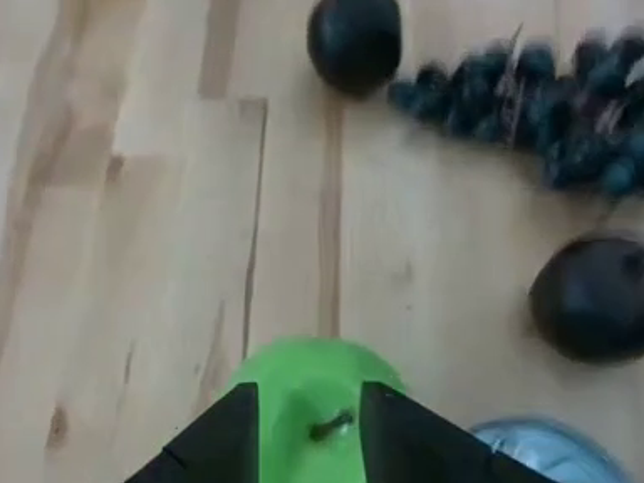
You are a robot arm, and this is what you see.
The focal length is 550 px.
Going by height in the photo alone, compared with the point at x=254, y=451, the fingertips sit higher.
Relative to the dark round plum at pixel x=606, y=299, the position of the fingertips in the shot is lower.
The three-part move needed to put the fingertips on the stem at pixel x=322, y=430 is 0.009 meters right, 0.043 meters down and 0.057 meters forward.
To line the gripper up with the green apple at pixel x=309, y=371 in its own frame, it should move 0.005 meters right and 0.026 meters down.
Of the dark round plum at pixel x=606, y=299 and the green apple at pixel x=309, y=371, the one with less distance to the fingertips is the green apple.
